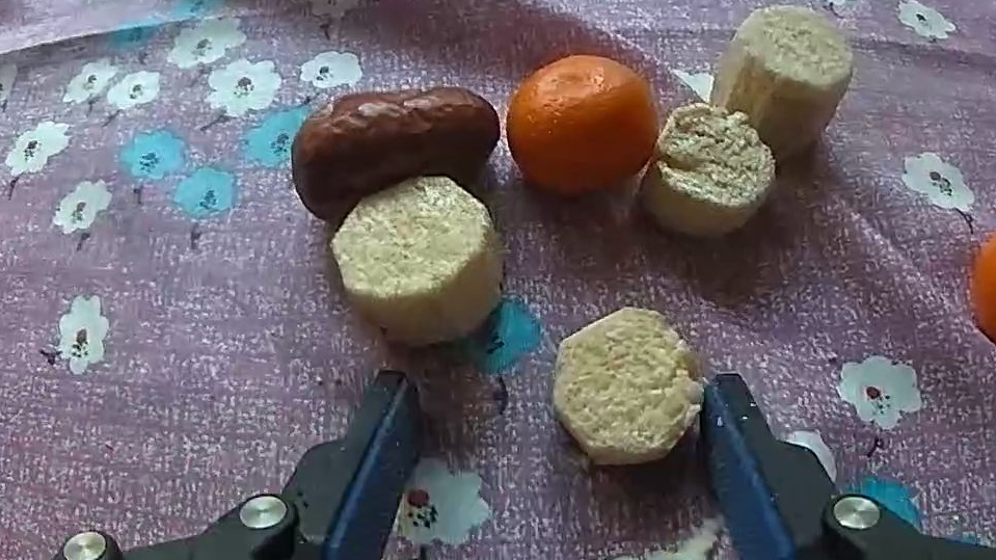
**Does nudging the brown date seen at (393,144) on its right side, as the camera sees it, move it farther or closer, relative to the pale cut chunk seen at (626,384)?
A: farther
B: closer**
A

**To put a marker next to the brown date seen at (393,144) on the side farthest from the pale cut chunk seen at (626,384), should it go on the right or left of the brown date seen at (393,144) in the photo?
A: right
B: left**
B

